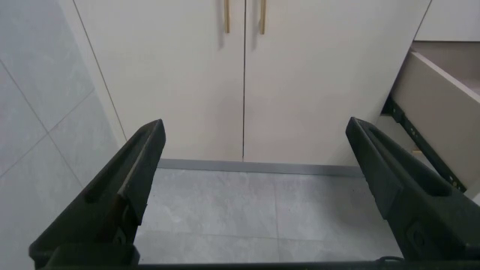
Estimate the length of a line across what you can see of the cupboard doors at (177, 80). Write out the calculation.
Physical size ≈ 40.2 cm
Endpoints: (105, 80), (243, 80)
Size in the image = 243 − 105 = 138 px
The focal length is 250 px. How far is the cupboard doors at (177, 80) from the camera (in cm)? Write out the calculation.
Distance from the camera = focal length × physical size ÷ size in the image = 250 × 40.2 ÷ 138 = 72.8 cm
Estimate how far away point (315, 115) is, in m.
0.764
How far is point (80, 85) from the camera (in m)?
0.672
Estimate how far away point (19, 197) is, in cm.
52.0
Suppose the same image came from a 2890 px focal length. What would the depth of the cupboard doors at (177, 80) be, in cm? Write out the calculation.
Distance from the camera = focal length × physical size ÷ size in the image = 2890 × 40.2 ÷ 138 = 841.9 cm
